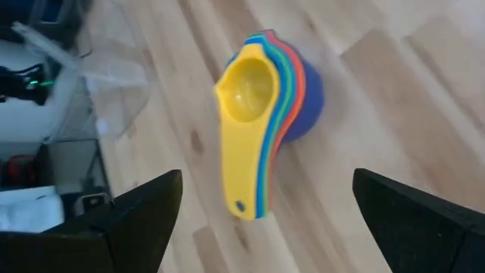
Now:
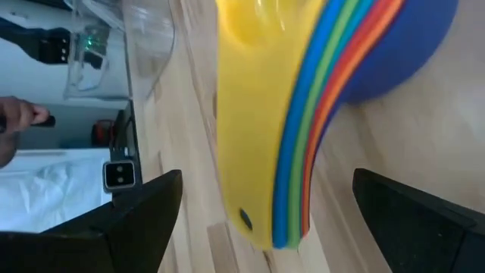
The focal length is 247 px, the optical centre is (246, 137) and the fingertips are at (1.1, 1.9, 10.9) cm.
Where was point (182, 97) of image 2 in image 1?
[160, 136]
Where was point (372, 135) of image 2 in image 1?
[299, 161]
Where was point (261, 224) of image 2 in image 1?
[249, 206]
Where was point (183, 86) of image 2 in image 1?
[161, 127]
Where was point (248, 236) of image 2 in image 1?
[241, 214]
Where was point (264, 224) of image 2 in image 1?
[251, 206]
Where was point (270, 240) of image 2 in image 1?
[253, 214]
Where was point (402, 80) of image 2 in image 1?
[309, 131]
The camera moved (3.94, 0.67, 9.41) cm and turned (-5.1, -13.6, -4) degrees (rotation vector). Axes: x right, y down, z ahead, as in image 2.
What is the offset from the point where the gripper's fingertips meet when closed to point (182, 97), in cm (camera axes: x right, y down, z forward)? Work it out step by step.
Match in image 1: (160, 136)
Lens distortion: small
With the camera's turn undone = (160, 136) rotated by (5.1, 13.6, 4) degrees = (223, 111)
Parallax in x = 223 - 182 = 41 px
Pixels from centre = 223 - 246 = -23 px
Depth = (focal length * move right - pixels from centre * move ahead) / parallax = (247 * 3.94 - (-23) * 9.41) / 41 = (973.18 - (-216.43)) / 41 = 1189.61 / 41 = 29.0 cm
Right of the camera = (x - centre x) * depth / focal length = (182 - 246) * 29.0 / 247 = -7.5 cm
Down from the camera = (y - centre y) * depth / focal length = (97 - 137) * 29.0 / 247 = -4.7 cm
Offset = (right, down, depth) - fingertips = (-7.5, -4.7, 29.0) - (1.1, 1.9, 10.9) = (-8.6, -6.6, 18.1) cm
Between the fingers? no
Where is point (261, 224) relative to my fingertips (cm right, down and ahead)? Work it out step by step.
Match in image 1: (249, 206)
Lens distortion: small
With the camera's turn undone = (249, 206) rotated by (5.1, 13.6, 4) degrees = (304, 186)
Parallax in x = 304 - 261 = 43 px
Pixels from centre = 304 - 246 = 58 px
Depth = (focal length * move right - pixels from centre * move ahead) / parallax = (247 * 3.94 - 58 * 9.41) / 43 = (973.18 - 545.78) / 43 = 427.4 / 43 = 9.9 cm
Right of the camera = (x - centre x) * depth / focal length = (261 - 246) * 9.9 / 247 = 0.6 cm
Down from the camera = (y - centre y) * depth / focal length = (224 - 137) * 9.9 / 247 = 3.5 cm
Offset = (right, down, depth) - fingertips = (0.6, 3.5, 9.9) - (1.1, 1.9, 10.9) = (-0.5, 1.6, -1.0) cm
Between the fingers? maybe
